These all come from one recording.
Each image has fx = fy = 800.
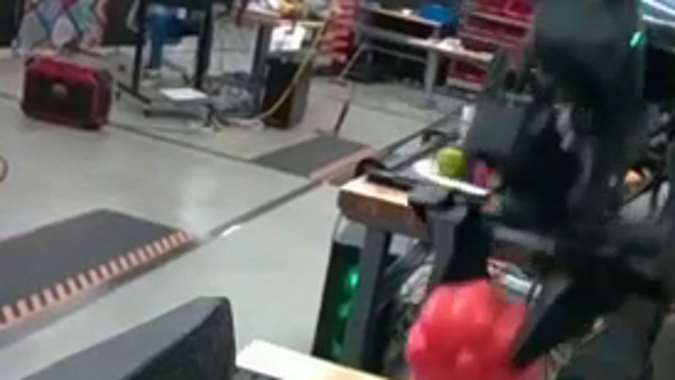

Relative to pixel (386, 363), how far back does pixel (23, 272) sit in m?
0.80 meters.
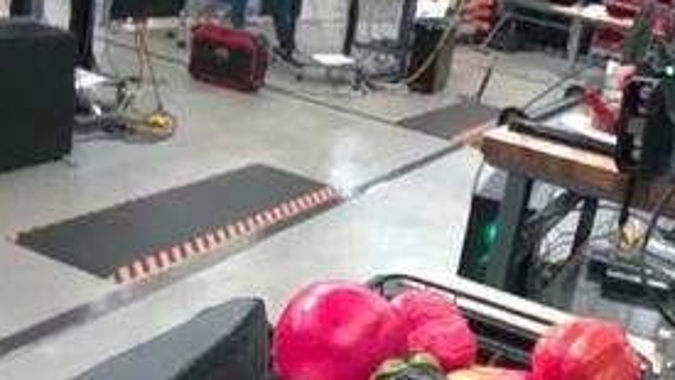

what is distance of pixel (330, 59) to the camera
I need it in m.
5.86 meters.
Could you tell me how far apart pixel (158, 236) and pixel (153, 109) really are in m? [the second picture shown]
1.57 meters.
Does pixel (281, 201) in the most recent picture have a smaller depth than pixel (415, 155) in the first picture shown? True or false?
False.
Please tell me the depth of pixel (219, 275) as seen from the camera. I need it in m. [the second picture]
2.87 meters.
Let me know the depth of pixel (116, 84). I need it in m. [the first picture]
5.93 meters.
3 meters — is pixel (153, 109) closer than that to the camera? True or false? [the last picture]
False.
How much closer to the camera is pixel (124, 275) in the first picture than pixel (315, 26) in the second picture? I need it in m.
2.88 meters.
